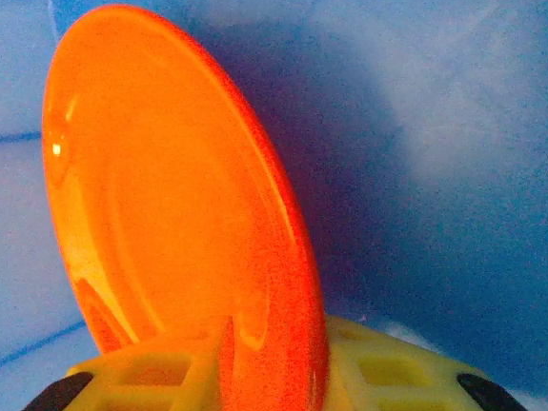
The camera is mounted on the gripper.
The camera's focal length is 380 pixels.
Of the two, the point at (34, 382) and the point at (455, 93), the farther is the point at (34, 382).
Measured in 3D, the distance from the point at (34, 382) to the point at (421, 145) is one hundred ninety-two millimetres.
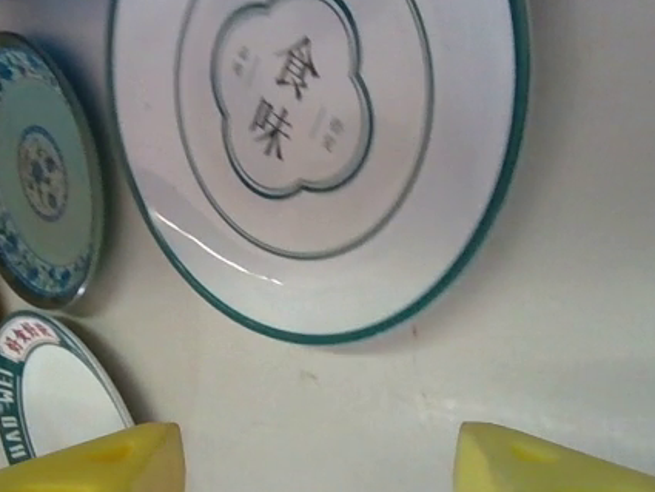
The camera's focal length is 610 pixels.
Of the two, the point at (335, 110) and the point at (607, 188), the farther is the point at (335, 110).
Measured in 3D, the distance from the point at (250, 97) to the point at (607, 188) is one hundred twenty-eight millimetres.
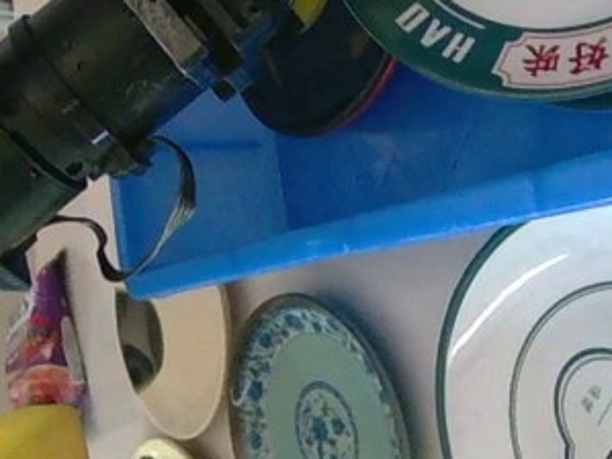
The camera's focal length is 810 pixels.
Of the two, the point at (58, 193) and the point at (355, 339), the farther is the point at (355, 339).
Measured in 3D, the distance from the point at (205, 269) to the point at (58, 193) is eighty-one millimetres.
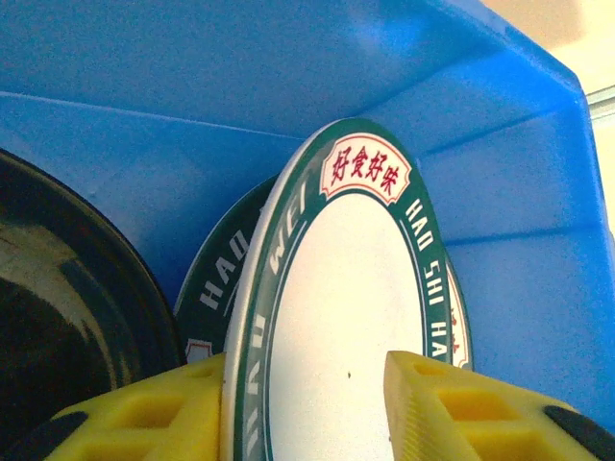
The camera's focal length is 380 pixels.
Of the two, the point at (573, 66) and the point at (368, 53), the farther is the point at (573, 66).
Measured in 3D, the distance from the point at (329, 333) to the point at (589, 283) is one hundred forty millimetres.
